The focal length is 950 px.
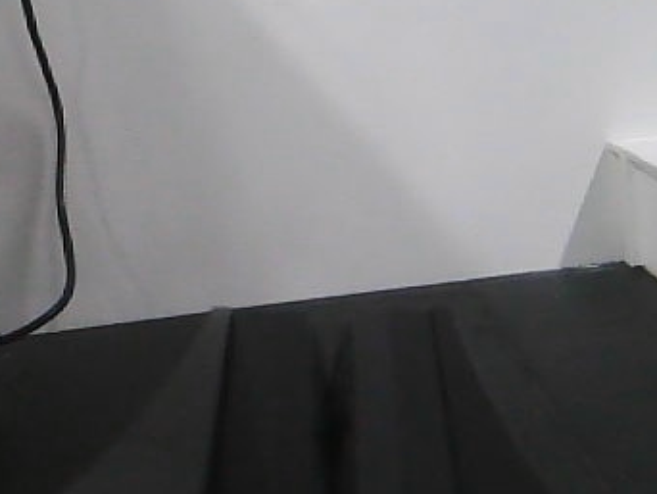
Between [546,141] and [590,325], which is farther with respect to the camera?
[546,141]

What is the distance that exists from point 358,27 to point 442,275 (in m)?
0.237

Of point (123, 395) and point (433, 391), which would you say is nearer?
point (433, 391)

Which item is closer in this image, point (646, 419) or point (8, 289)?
point (646, 419)

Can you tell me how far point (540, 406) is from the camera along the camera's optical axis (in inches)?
24.47

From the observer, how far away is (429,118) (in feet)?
2.729

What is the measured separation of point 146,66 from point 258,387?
739 mm

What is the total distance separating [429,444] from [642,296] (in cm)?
73.3

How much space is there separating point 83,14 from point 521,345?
447mm

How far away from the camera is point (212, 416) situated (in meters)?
0.094

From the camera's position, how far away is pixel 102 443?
0.650 metres

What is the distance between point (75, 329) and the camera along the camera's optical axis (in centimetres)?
85.6

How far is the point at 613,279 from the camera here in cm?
82.6

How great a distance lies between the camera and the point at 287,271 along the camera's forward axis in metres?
0.858

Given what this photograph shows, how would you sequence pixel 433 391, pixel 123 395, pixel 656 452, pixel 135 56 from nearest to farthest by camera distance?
1. pixel 433 391
2. pixel 656 452
3. pixel 123 395
4. pixel 135 56

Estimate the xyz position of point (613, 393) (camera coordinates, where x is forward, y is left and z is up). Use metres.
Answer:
(0.629, -0.184, -0.093)

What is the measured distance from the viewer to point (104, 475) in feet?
0.278

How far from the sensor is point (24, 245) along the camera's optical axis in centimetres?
83.3

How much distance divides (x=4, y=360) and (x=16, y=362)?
0.014 m

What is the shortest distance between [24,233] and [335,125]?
28.6 cm

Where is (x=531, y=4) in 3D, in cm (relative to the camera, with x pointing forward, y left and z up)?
(81.1, -17.7, 21.1)

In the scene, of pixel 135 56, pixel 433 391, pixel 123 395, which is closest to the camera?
pixel 433 391

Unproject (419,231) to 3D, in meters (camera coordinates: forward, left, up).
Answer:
(0.858, -0.082, 0.014)
